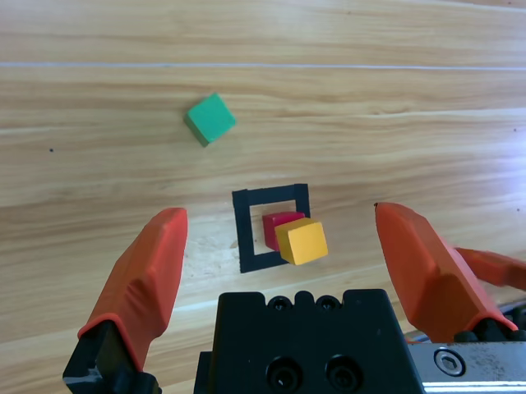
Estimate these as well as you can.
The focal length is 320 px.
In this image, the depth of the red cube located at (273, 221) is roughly 37.8 cm.
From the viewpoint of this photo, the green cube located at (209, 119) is 34.7 cm away.
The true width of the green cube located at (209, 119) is 4.5 cm.
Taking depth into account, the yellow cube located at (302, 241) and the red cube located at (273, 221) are 5.0 cm apart.
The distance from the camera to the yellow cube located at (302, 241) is 34.1 cm.
